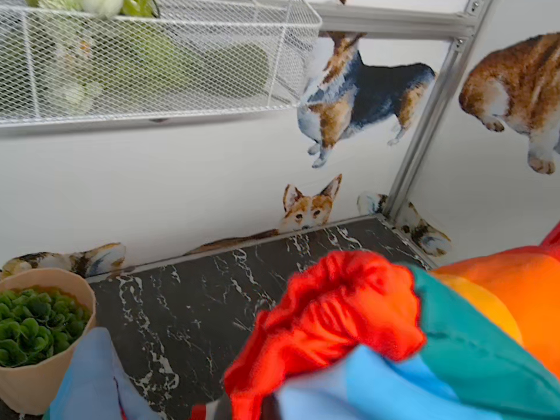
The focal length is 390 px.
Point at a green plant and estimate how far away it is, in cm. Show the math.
Location: (28, 325)
Endpoints: (24, 290), (33, 364)
Apparent size = √((33 - 24)² + (364 - 290)²) = 75 px
Real size ≈ 8.2 cm
Depth = focal length × real size / apparent size = 390 × 8.2 / 75 = 42.6 cm
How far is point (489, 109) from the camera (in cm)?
71.9
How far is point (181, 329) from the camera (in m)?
0.617
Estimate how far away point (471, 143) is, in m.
0.756
